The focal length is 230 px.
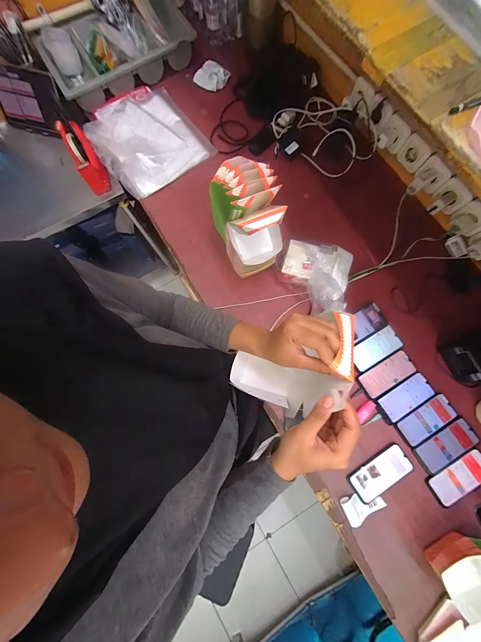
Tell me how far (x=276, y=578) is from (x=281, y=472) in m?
1.610

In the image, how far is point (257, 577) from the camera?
1.329 m

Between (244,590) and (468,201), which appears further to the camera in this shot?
(244,590)

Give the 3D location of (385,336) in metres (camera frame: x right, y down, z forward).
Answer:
(0.425, 0.046, 0.668)

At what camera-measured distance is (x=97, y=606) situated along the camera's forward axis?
0.549ft

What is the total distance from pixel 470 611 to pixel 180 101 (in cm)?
166.0

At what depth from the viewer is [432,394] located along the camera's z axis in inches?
25.20

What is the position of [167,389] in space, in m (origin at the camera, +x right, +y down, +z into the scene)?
(-0.076, 0.071, 0.237)

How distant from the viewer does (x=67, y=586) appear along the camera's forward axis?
15.1 cm

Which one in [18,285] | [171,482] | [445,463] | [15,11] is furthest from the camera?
[15,11]

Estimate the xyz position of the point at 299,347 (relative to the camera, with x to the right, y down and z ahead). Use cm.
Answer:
(8.2, 3.7, 31.5)

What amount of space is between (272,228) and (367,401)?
1.749 feet

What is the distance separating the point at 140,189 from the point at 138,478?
32.85 inches

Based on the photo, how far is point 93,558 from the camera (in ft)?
0.542

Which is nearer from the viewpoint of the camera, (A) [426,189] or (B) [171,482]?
(B) [171,482]

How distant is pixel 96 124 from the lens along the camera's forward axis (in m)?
0.760

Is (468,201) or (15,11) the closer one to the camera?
(468,201)

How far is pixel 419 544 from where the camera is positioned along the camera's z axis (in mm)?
593

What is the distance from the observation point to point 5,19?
2.188ft

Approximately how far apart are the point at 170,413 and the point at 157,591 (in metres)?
0.139

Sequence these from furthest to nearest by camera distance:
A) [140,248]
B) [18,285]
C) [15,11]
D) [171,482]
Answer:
[140,248] > [15,11] > [171,482] > [18,285]

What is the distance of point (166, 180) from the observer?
0.767 metres

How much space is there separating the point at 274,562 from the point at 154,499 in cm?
172.3
